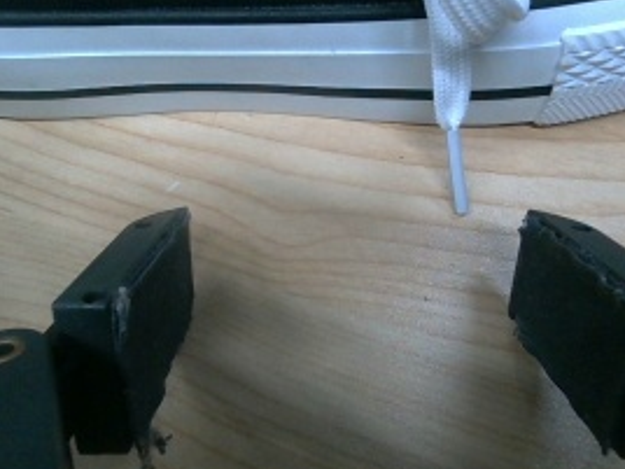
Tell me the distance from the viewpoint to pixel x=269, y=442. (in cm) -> 9.9 cm
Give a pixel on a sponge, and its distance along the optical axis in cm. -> I can't answer that: there isn't a sponge in the photo.
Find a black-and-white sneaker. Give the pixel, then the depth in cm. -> x=194, y=50, 11.0 cm
